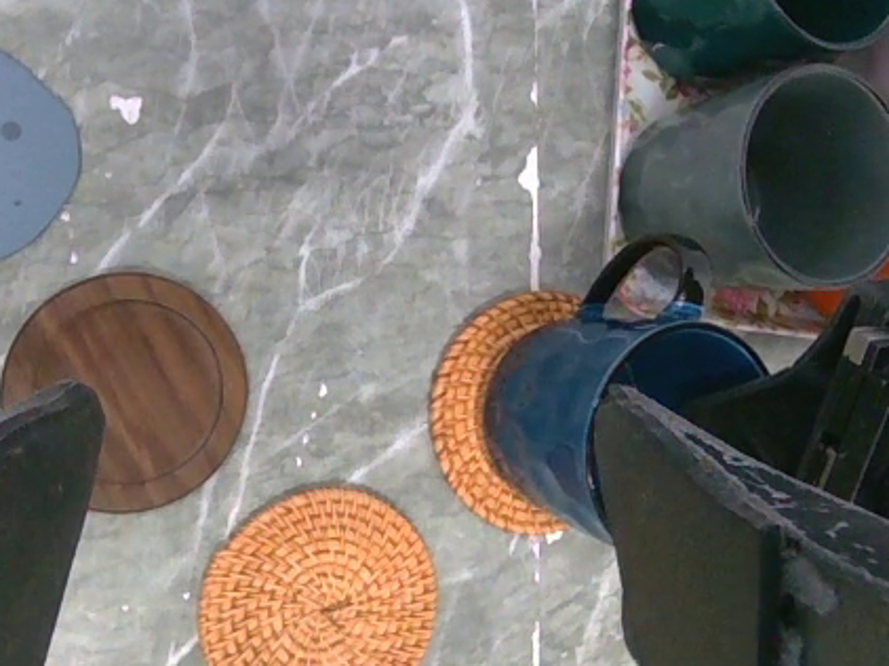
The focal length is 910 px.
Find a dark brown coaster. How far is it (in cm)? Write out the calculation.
Pixel: (123, 334)
Edges: (55, 296), (210, 473)
Apparent size = √((210 - 55)² + (473 - 296)²) = 235 px
True size ≈ 8.9 cm
Depth = focal length · true size / apparent size = 910 · 8.9 / 235 = 34.5 cm
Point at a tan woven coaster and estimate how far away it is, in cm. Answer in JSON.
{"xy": [317, 622], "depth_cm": 36.5}
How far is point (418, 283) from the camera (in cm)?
39.2
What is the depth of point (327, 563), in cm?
36.8
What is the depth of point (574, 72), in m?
0.424
